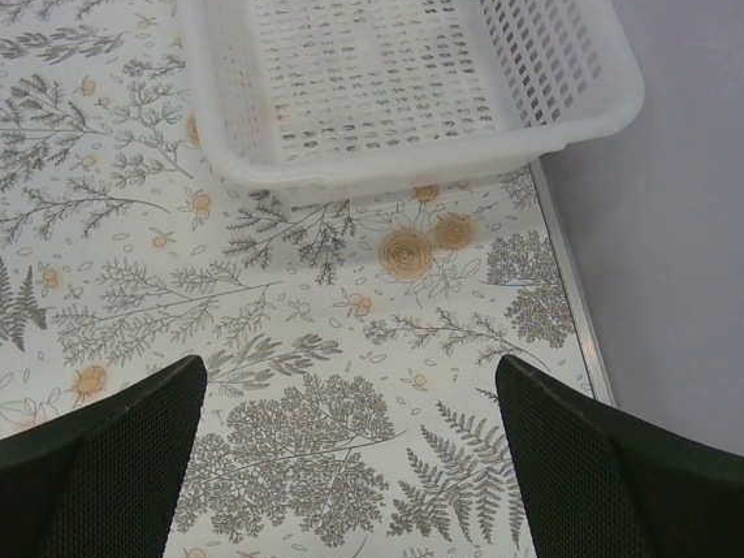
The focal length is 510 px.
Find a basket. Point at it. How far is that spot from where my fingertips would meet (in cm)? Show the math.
Where the fingertips would meet: at (349, 366), depth ≈ 14.9 cm
Basket: at (337, 90), depth ≈ 41.5 cm
Forward = object depth - fingertip depth = 41.5 - 14.9 = 26.6 cm
Right of the fingertips ≈ -1.2 cm
Down from the fingertips ≈ -19.1 cm
Distance = √(forward² + right² + down²) = √(26.6² + (-1.2)² + (-19.1)²) = 32.8 cm
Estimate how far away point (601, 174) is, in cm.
37.6
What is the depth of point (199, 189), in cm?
38.3
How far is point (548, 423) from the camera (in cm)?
11.0
